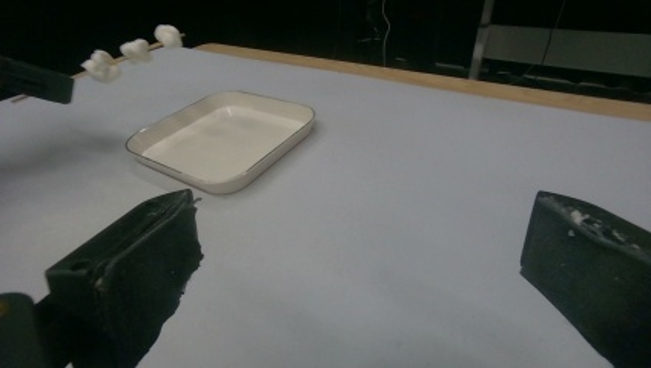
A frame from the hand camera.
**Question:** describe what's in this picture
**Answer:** a shallow cream tray with a dark rim sits empty on a pale surface, with dark gripper jaws in the foreground and a skewer of white lumps held at the upper left.

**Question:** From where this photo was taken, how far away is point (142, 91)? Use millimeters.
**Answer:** That's 480 mm.

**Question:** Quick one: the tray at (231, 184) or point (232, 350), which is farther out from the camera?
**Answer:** That would be the tray at (231, 184).

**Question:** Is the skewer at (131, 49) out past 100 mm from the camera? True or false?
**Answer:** true

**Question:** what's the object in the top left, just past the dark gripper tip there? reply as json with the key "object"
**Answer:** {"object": "a thin skewer with white lumps on it"}

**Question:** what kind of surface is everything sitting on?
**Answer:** it's a flat, pale whitish-grey tabletop with a light wood-coloured edge.

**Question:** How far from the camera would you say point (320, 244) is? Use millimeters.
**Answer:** Approximately 230 mm.

